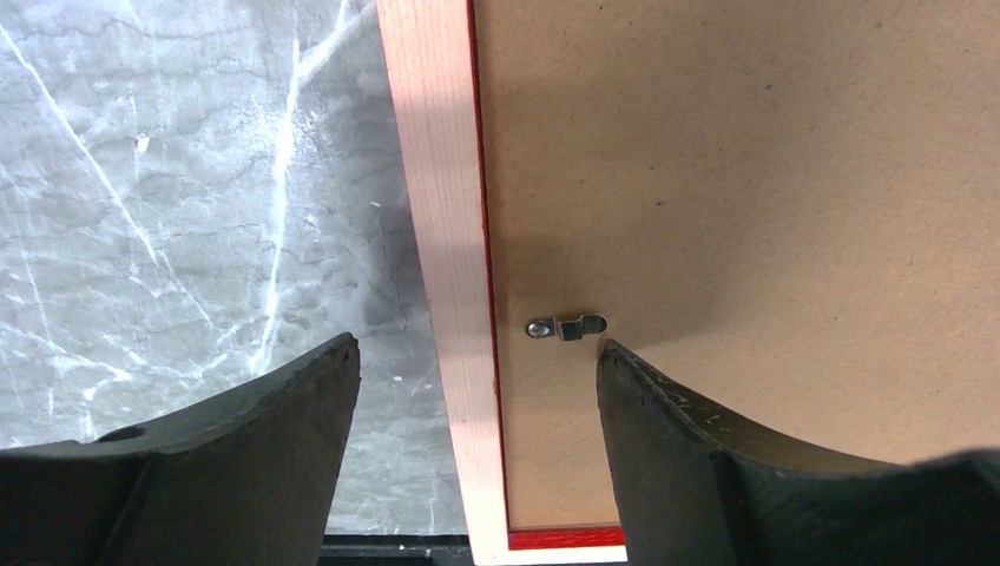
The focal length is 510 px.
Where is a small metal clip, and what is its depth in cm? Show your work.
Location: (543, 327)
Edges: (525, 331), (606, 326)
Size in pixels = √((606 - 525)² + (331 - 326)²) = 81 px
True size ≈ 2.3 cm
Distance from the camera = focal length × true size / size in pixels = 510 × 2.3 / 81 = 14.5 cm
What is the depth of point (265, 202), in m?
0.131
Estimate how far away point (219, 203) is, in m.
0.131
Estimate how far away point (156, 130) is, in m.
0.118
